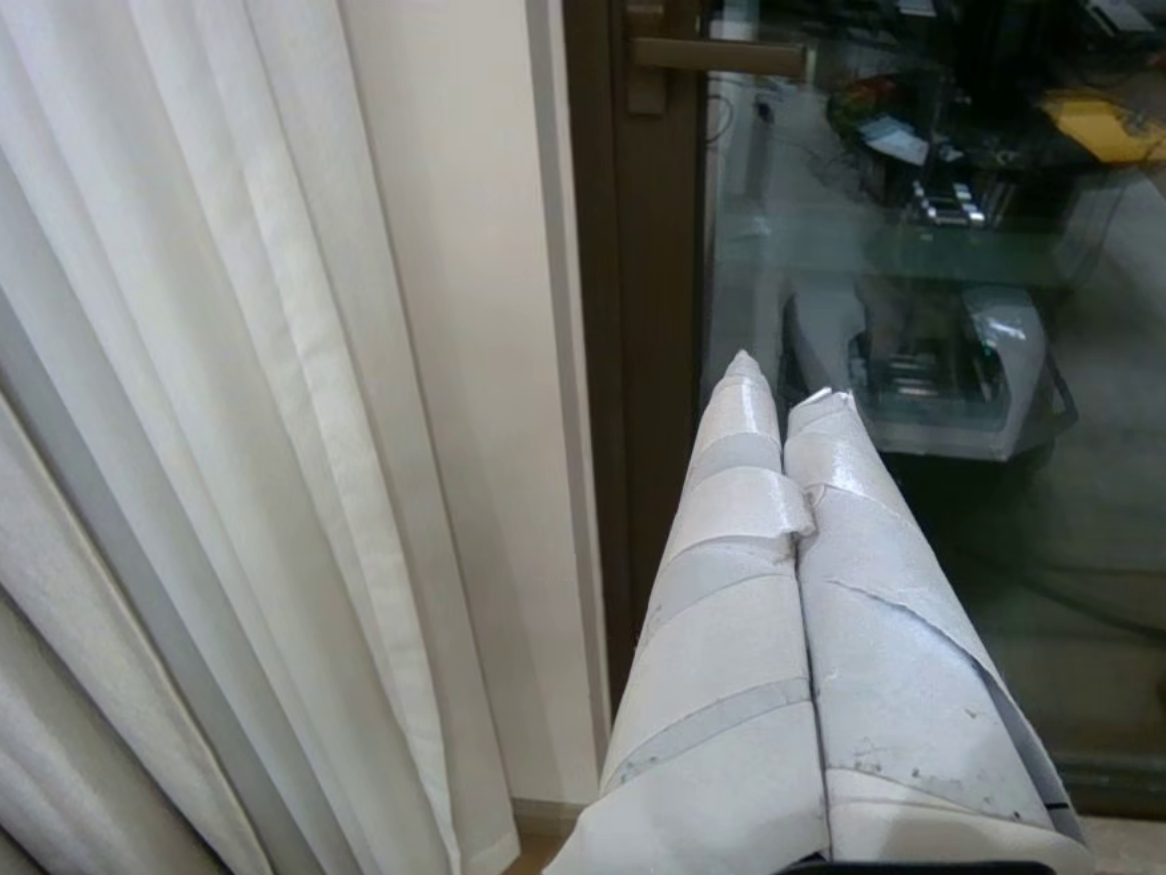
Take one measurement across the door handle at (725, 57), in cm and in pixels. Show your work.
Actual span ≈ 11.8 cm
Endpoints: (627, 57), (805, 57)
Span in the image = 805 − 627 = 178 px
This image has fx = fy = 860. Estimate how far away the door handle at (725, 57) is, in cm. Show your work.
Depth = focal length × actual span / span in the image = 860 × 11.8 / 178 = 57.0 cm
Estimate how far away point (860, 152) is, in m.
0.672
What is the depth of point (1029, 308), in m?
0.758
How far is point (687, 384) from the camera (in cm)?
80.3
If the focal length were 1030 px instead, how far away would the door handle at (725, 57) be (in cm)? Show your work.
Depth = focal length × actual span / span in the image = 1030 × 11.8 / 178 = 68.3 cm
